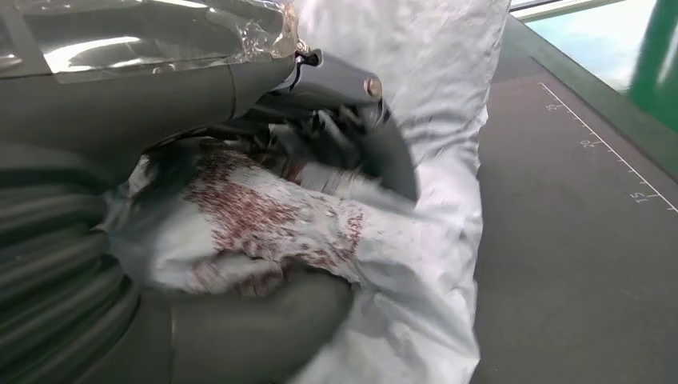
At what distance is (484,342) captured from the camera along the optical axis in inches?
4.92
